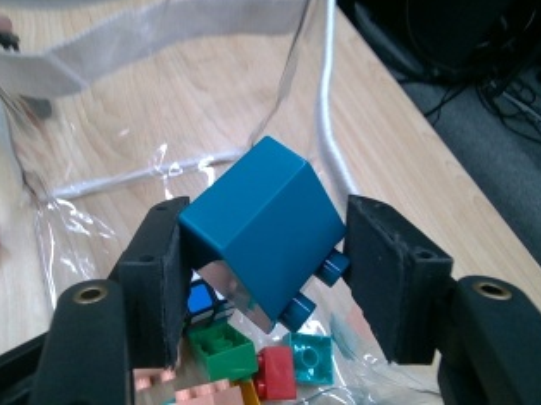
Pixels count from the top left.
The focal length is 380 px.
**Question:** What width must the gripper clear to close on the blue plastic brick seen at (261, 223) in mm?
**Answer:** roughly 35 mm

